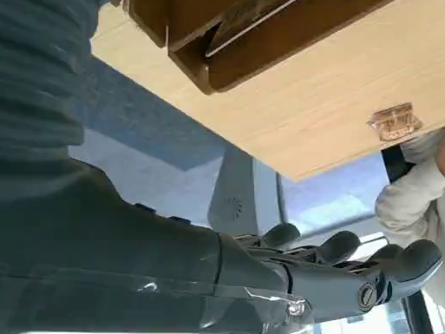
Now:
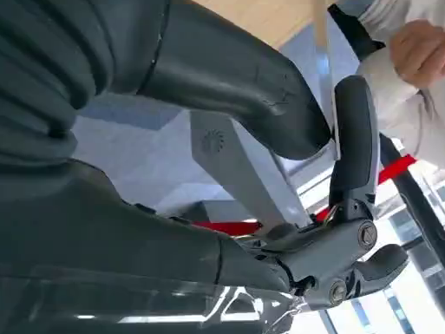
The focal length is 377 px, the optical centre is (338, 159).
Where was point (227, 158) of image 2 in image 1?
[240, 228]
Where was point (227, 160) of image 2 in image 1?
[239, 230]
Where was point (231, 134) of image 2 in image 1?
[250, 206]
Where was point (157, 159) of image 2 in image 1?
[176, 194]
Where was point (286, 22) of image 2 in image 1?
[330, 156]
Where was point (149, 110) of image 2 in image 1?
[184, 152]
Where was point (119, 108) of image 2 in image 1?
[157, 144]
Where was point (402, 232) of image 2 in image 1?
[392, 330]
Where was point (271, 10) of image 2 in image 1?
[318, 147]
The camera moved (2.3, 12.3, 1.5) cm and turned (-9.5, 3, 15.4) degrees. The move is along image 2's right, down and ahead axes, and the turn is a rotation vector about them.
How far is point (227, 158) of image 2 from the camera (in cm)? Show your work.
Same point in image 1: (240, 228)
Lens distortion: small
With the camera's turn undone = (240, 228) rotated by (9.5, -3, -15.4) degrees = (235, 192)
Disparity in y = 192 - 158 = 34 px
Pixels from centre = 192 - 159 = 33 px
Depth = (focal length · move down - pixels from centre · move ahead) / disparity = (377 · 12.3 - 33 · 1.5) / 34 = (4637.1 - 49.5) / 34 = 4587.6 / 34 = 134.9 cm
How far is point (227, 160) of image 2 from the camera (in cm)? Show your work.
Same point in image 1: (239, 230)
Lens distortion: small
With the camera's turn undone = (239, 230) rotated by (9.5, -3, -15.4) degrees = (234, 194)
Disparity in y = 194 - 160 = 34 px
Pixels from centre = 194 - 159 = 35 px
Depth = (focal length · move down - pixels from centre · move ahead) / disparity = (377 · 12.3 - 35 · 1.5) / 34 = (4637.1 - 52.5) / 34 = 4584.6 / 34 = 134.8 cm
